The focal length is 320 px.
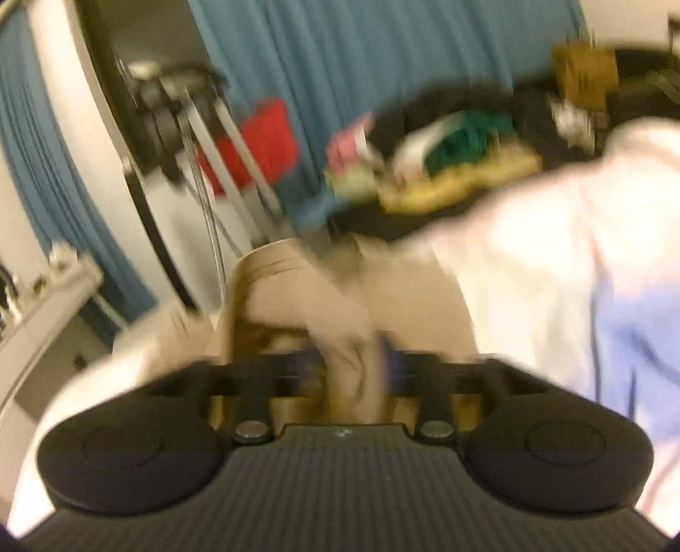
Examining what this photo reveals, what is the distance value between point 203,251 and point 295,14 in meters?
1.146

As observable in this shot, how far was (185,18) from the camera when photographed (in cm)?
100.4

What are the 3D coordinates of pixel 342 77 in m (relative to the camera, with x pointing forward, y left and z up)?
(1.042, 0.011, 0.713)

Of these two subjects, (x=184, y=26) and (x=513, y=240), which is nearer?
(x=513, y=240)

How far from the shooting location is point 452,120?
0.738m

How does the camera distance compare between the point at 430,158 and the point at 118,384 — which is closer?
the point at 118,384

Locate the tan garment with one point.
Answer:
[340,340]

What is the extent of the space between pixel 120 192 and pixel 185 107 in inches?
39.88

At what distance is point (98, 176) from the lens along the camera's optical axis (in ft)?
4.007

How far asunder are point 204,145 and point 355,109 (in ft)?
2.146

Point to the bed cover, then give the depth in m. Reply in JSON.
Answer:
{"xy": [553, 263], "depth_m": 0.183}

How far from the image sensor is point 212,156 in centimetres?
68.0

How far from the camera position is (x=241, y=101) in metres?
1.018

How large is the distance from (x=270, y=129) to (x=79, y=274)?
1170 mm

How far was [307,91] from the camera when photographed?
1065mm

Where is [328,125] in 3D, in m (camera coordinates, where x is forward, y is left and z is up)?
(1.117, 0.065, 0.533)

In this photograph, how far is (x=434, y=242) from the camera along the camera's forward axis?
0.271m

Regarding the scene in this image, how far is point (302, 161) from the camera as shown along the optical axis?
1.150 meters

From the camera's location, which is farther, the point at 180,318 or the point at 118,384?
the point at 118,384
